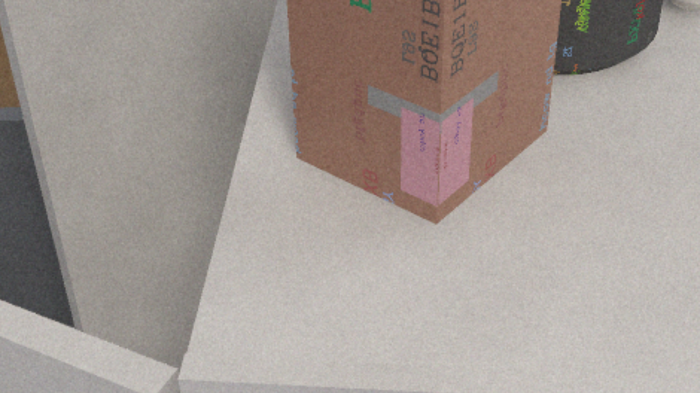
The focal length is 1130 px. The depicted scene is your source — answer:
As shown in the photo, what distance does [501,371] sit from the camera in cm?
35.1

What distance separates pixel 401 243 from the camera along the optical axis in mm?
400

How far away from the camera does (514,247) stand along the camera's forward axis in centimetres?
39.7

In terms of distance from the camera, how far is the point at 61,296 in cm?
105.3

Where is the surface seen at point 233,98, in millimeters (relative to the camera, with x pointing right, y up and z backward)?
(-80, 66, -767)

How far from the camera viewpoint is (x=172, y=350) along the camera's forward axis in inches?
33.30

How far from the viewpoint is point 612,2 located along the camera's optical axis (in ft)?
1.506

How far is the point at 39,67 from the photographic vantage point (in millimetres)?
651

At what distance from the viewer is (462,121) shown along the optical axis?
39.2cm

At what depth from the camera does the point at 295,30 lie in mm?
403
